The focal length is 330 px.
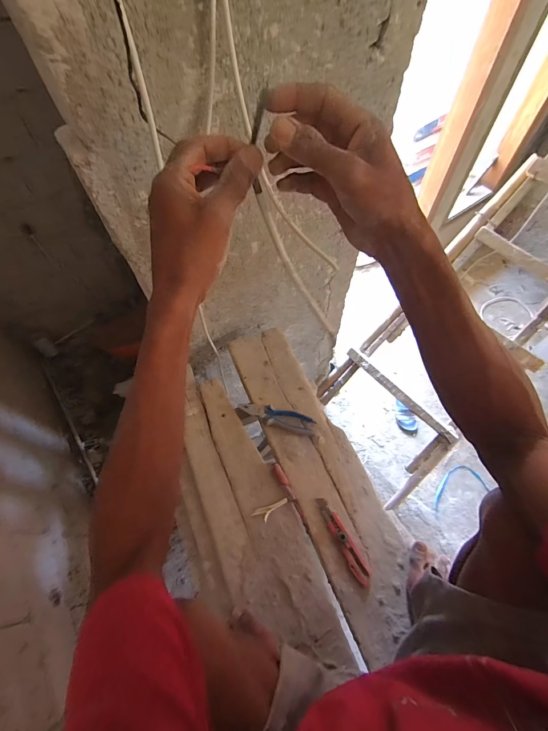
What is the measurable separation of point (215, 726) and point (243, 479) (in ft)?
1.64

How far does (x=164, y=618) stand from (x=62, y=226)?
2.49 meters

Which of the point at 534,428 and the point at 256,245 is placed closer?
the point at 534,428

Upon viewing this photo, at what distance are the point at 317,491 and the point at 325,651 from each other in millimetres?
275

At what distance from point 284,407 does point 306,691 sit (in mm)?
551

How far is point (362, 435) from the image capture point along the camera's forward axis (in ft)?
6.55

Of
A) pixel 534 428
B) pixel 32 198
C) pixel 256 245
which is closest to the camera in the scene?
pixel 534 428

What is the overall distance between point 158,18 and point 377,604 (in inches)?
37.90

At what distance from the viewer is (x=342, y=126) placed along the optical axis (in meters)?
0.26

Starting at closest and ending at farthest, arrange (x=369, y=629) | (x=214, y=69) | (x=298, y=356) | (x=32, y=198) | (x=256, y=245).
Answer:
(x=214, y=69) < (x=369, y=629) < (x=256, y=245) < (x=298, y=356) < (x=32, y=198)

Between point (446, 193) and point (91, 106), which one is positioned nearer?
point (91, 106)

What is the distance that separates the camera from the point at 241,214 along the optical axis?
711mm

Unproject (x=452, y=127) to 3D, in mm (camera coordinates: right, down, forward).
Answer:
(922, -1222, 1683)

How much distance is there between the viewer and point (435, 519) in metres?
1.67

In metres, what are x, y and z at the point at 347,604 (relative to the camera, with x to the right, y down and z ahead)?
(0.143, 0.464, 0.625)

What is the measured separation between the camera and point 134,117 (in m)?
0.47

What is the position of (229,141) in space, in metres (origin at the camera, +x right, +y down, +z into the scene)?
(-0.035, -0.178, 0.262)

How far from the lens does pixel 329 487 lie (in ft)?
2.35

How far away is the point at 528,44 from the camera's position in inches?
56.10

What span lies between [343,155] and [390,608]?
0.73m

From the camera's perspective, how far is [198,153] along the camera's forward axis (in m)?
0.25

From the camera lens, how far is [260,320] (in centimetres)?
104.8

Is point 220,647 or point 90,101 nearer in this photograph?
point 220,647
